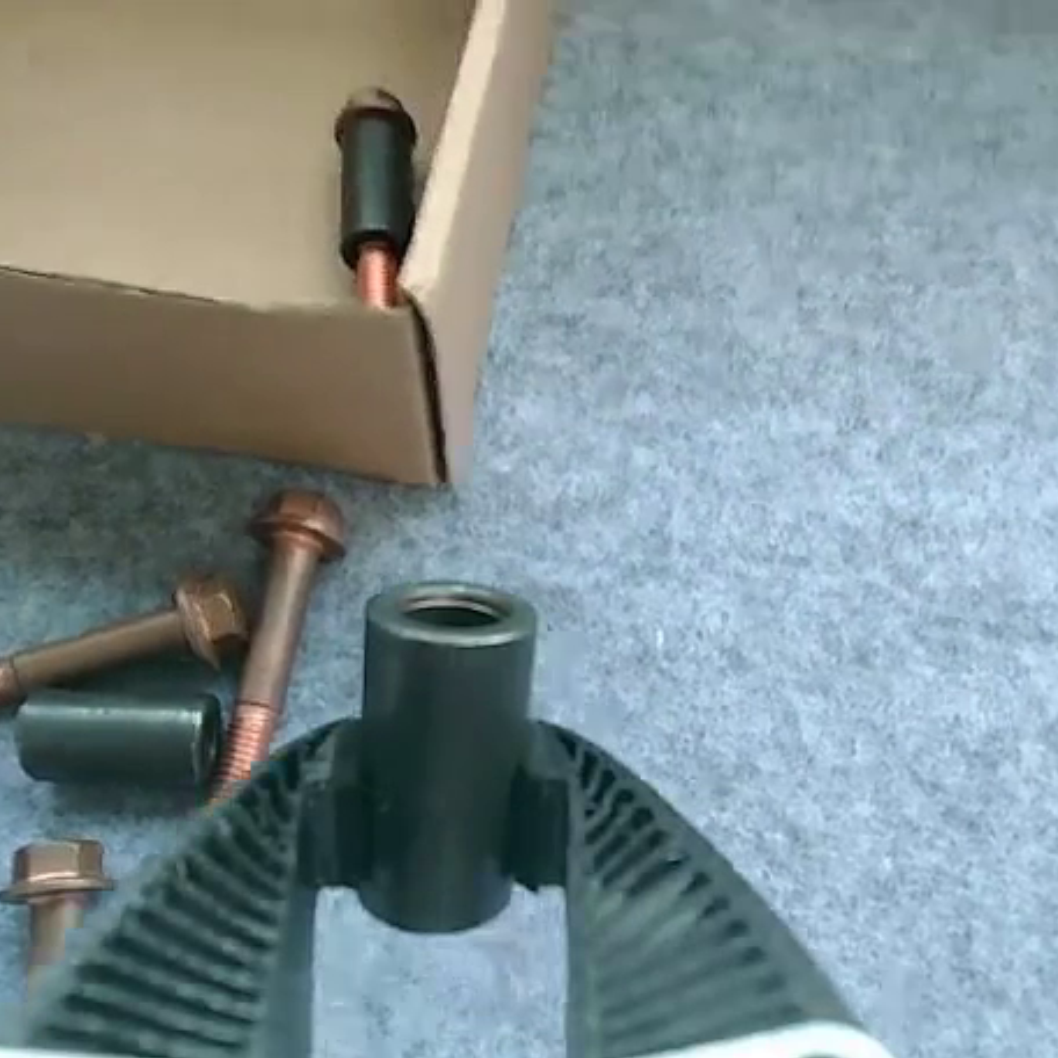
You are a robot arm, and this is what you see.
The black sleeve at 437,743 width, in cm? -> 1.8 centimeters.
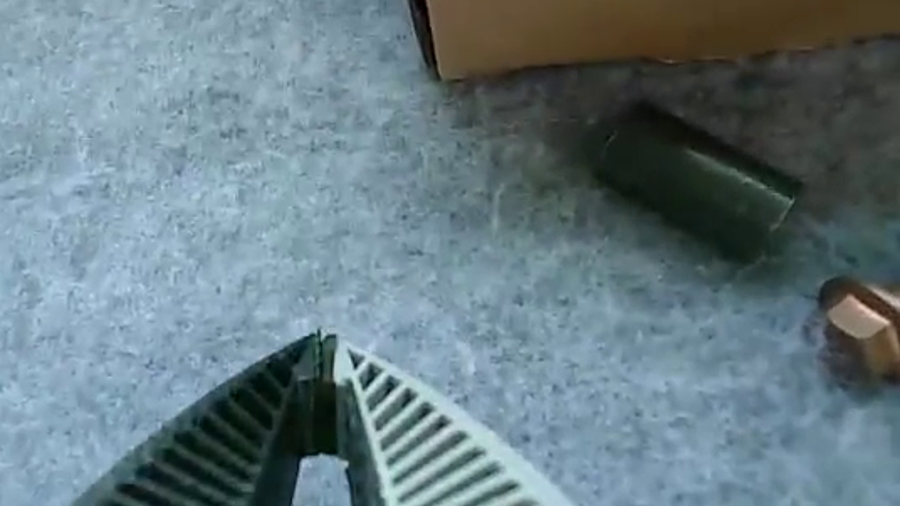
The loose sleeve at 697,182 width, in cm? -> 1.8 centimeters.
